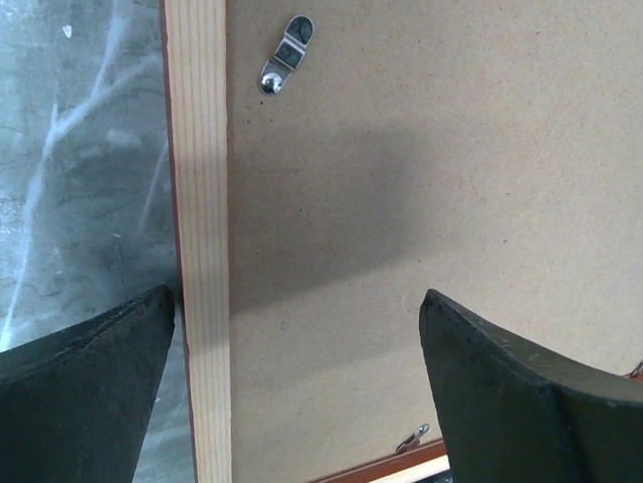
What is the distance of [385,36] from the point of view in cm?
14.1

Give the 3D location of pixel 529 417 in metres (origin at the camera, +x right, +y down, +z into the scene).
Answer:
(0.035, 0.030, 0.074)

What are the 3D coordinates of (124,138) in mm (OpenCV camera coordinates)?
(-57, -30, 124)

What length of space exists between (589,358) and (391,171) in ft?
0.710

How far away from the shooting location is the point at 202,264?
0.476ft

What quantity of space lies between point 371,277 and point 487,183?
6.4cm

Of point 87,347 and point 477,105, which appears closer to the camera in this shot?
point 87,347

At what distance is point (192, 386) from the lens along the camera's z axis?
0.165 meters

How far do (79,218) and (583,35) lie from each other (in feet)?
0.643

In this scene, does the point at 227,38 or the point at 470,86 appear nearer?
the point at 227,38

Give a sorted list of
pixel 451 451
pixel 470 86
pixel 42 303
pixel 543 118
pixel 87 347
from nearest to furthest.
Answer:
pixel 87 347
pixel 451 451
pixel 42 303
pixel 470 86
pixel 543 118

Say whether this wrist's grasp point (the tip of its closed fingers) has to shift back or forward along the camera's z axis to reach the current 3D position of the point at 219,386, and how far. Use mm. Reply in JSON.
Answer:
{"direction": "forward", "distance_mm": 22}

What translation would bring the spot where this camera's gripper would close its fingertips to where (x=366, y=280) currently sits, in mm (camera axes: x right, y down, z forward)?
(27, -2, 32)

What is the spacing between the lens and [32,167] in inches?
4.64

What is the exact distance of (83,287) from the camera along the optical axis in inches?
5.45

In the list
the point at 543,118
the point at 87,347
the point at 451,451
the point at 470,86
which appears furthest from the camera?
the point at 543,118

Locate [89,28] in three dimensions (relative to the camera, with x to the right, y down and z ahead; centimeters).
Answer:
(-6.0, -5.5, 11.0)

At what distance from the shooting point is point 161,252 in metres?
0.144

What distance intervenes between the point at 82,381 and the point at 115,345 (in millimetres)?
15

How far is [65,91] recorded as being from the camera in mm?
113

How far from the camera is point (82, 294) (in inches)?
5.48

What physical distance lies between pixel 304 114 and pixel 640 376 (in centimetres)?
33.9

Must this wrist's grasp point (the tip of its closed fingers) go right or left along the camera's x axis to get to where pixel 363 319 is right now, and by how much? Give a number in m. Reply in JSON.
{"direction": "right", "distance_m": 0.027}

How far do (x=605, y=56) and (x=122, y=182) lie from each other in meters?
0.194

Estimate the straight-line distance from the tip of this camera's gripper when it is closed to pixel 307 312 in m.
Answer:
0.029

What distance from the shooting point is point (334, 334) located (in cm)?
18.7

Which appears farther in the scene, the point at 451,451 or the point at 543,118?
the point at 543,118
